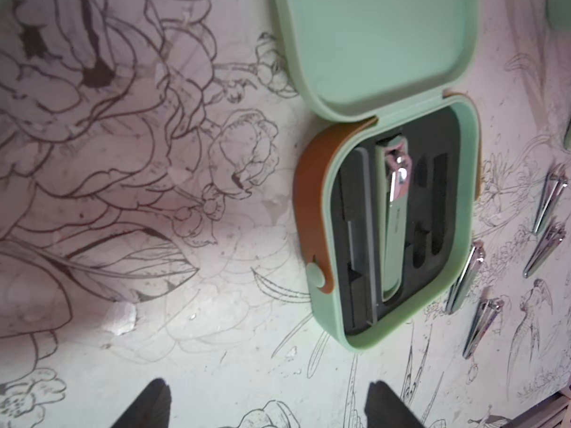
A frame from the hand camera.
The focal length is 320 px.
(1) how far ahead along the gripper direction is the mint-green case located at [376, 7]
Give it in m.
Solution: Approximately 0.088 meters.
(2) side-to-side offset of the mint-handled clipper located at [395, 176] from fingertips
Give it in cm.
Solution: It comes to 5.6 centimeters right.
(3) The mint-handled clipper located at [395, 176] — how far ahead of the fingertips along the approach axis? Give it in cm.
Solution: About 7.3 centimeters along the axis.
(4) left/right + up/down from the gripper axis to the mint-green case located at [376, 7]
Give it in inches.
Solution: To center the mint-green case located at [376, 7] on the tool axis, the gripper moves 1.7 inches right and 4.0 inches up.
